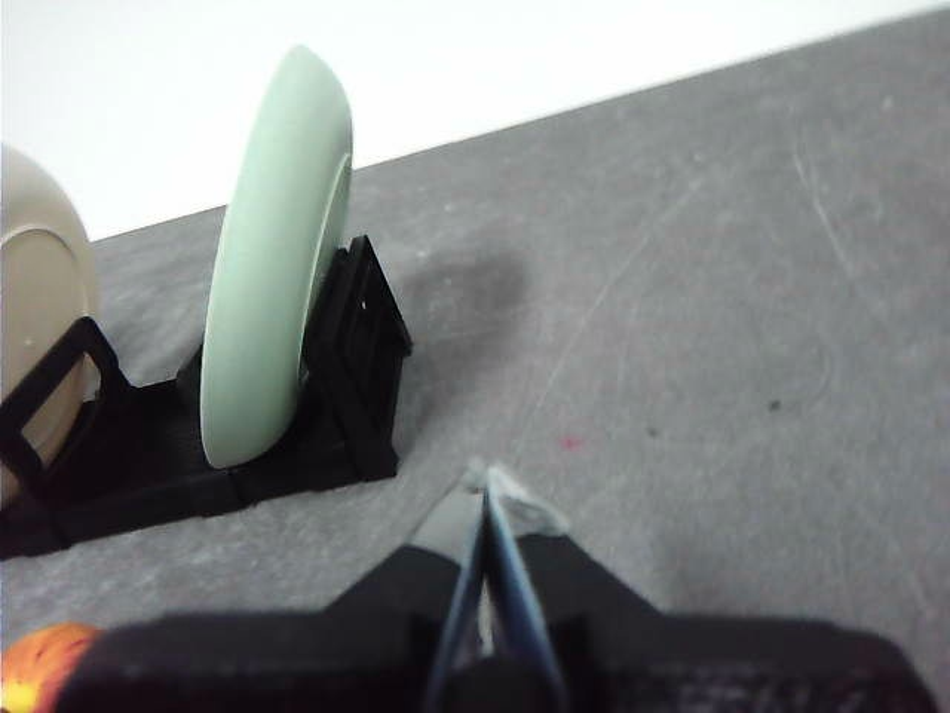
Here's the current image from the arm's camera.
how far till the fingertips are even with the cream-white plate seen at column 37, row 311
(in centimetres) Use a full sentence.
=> The along-axis distance from the fingertips to the cream-white plate seen at column 37, row 311 works out to 21.6 cm.
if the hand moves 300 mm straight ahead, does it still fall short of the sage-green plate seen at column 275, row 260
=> no
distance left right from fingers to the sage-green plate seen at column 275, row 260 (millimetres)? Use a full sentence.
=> Taken left-right from the claw, the sage-green plate seen at column 275, row 260 is located 74 mm left.
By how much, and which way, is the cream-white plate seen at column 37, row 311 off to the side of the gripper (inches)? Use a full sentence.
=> For the fingers to line up with the cream-white plate seen at column 37, row 311, the hand should shift 9.1 in left.
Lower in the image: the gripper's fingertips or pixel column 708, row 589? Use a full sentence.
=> Pixel column 708, row 589 is lower in the image.
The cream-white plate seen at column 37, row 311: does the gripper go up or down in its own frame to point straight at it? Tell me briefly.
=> Go down.
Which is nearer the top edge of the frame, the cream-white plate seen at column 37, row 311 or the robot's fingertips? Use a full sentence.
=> The cream-white plate seen at column 37, row 311 is closer to the top edge than the robot's fingertips.
